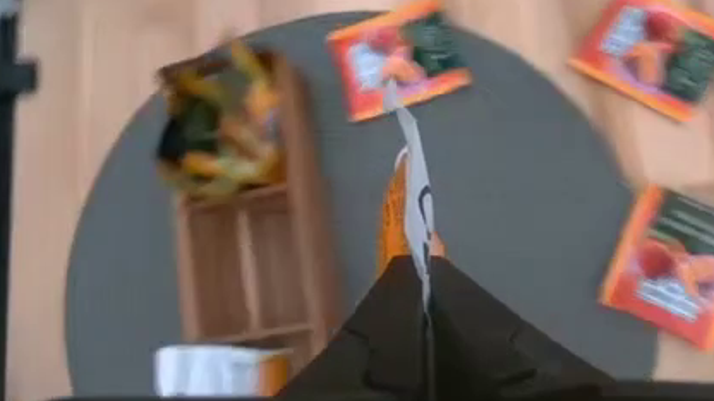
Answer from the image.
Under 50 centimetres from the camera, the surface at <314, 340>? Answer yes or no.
yes
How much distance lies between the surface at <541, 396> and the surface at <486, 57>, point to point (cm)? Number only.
32.1
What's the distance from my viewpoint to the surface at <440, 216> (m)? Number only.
0.340
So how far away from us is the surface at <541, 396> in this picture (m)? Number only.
0.056
